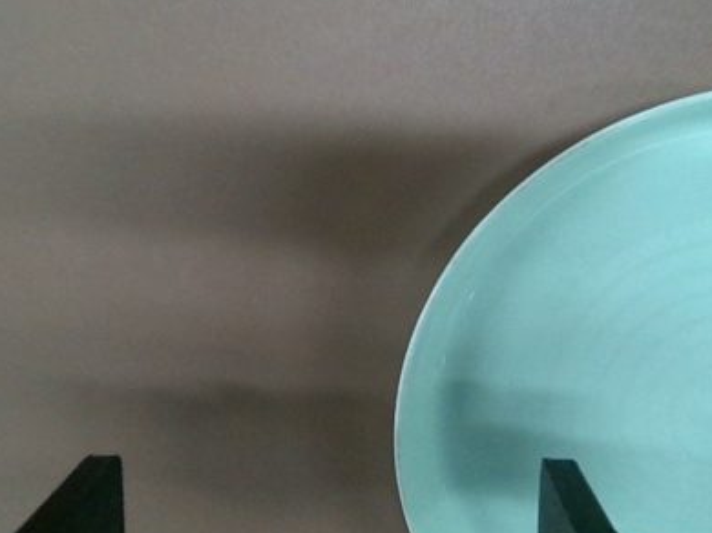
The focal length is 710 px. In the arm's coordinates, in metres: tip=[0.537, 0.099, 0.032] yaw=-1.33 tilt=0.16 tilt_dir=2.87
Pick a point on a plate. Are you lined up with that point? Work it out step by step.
Plate: at (703, 309)
Where the gripper would land: (354, 387)
Offset right in the picture ≈ 0.095 m
Offset up in the picture ≈ 0.027 m
Picture right, in the arm's axes = (cos(yaw), sin(yaw)) = (cos(-1.33), sin(-1.33)) = (0.238, -0.971)
Picture up, in the arm's axes = (-sin(yaw), cos(yaw)) = (0.971, 0.238)
Move = offset right × picture right + offset up × picture up = 0.095 × (0.238, -0.971) + 0.027 × (0.971, 0.238) = (0.049, -0.086) m
New position = tip + move = (0.537, 0.099) + (0.049, -0.086) = (0.586, 0.013) m
Length of the move = √(0.049² + (-0.086)²) = 0.099 m
Lined up (within 0.02 m)? 0.099 ≥ 0.02, so no
